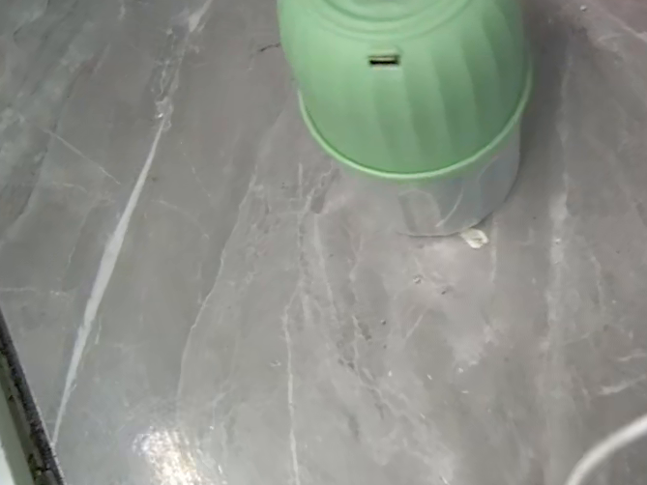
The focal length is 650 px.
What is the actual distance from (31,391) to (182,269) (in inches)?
3.06

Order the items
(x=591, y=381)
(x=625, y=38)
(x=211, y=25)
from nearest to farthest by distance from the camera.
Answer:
1. (x=591, y=381)
2. (x=625, y=38)
3. (x=211, y=25)

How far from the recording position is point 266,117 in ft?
1.149

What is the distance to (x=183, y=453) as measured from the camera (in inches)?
11.28

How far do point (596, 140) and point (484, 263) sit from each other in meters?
0.081

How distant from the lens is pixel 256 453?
0.277 metres

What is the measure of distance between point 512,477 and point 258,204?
0.168 m

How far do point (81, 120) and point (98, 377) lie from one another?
0.133 meters

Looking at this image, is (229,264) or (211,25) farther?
(211,25)

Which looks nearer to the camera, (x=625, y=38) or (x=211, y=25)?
(x=625, y=38)

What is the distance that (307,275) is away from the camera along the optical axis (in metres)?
0.306

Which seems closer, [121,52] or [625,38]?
[625,38]

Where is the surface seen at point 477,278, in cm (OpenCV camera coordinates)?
(7.0, 1.5, 28.2)

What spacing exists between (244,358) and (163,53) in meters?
0.174

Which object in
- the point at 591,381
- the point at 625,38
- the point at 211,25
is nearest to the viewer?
the point at 591,381

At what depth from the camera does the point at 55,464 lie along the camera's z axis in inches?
11.85

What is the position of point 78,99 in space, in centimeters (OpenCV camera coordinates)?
(-11.9, -6.8, 38.6)

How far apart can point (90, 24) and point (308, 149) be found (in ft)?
0.509

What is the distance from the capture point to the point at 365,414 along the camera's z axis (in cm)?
27.1

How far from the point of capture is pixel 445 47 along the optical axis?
0.207 m

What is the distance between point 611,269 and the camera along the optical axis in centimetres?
26.6

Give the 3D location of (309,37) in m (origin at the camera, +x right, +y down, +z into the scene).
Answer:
(-0.001, -0.063, 0.225)

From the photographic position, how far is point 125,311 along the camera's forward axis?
1.061 ft
